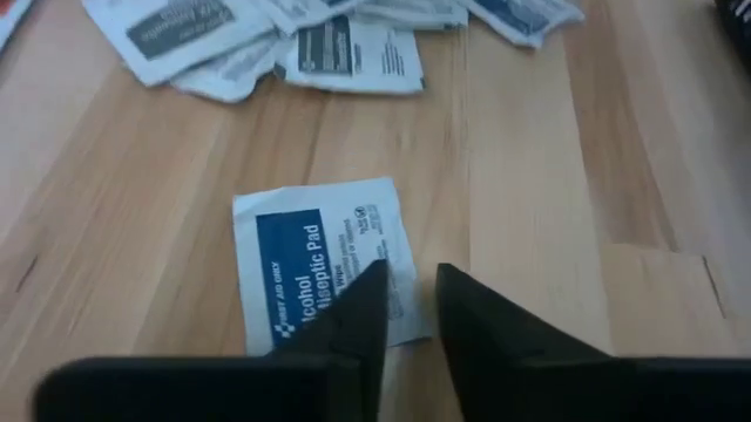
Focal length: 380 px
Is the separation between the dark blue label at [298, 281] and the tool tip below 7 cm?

yes

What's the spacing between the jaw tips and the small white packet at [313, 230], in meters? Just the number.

0.038

